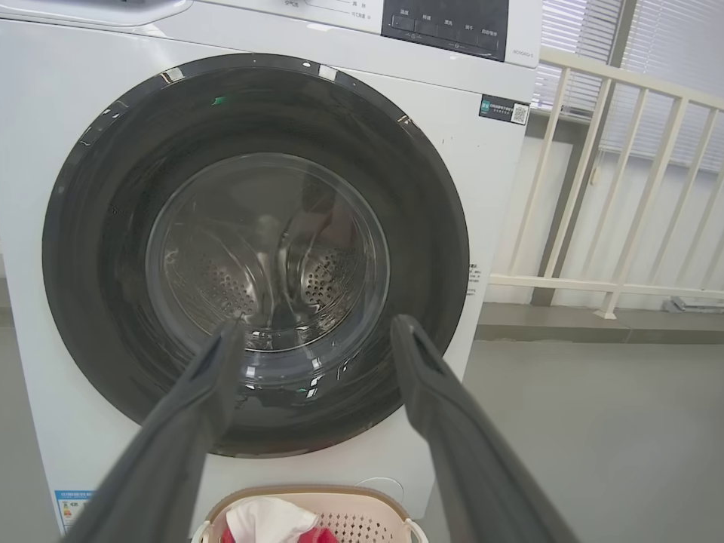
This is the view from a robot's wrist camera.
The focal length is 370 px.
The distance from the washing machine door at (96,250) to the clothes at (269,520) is 427 mm.
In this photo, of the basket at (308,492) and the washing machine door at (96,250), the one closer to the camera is the washing machine door.
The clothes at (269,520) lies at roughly 489 mm from the camera.
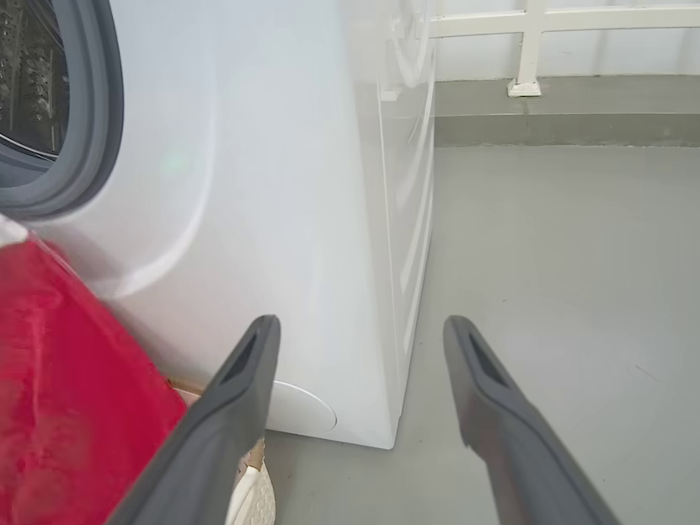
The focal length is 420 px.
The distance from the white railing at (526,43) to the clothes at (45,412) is 1160 mm.
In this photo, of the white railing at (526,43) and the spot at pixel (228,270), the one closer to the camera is the spot at pixel (228,270).
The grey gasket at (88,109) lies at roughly 265 mm from the camera.
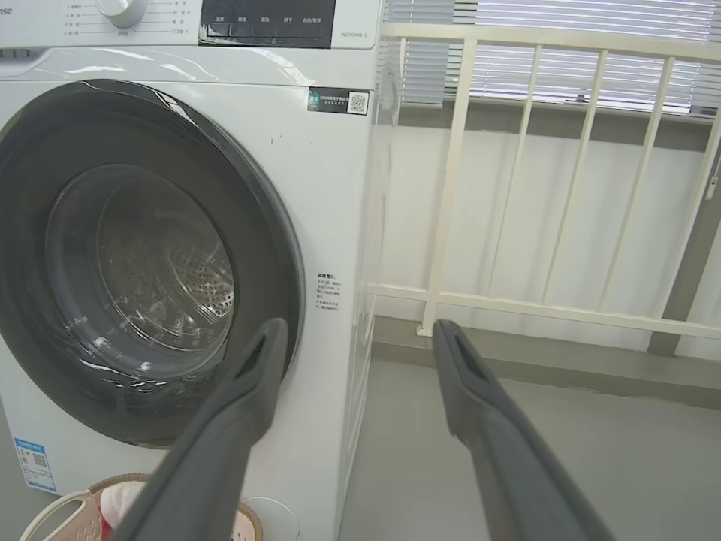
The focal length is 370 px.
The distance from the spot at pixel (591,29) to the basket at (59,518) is 1772 mm.
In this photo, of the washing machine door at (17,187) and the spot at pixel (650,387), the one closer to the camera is the washing machine door at (17,187).
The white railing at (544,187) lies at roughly 1404 mm from the camera.
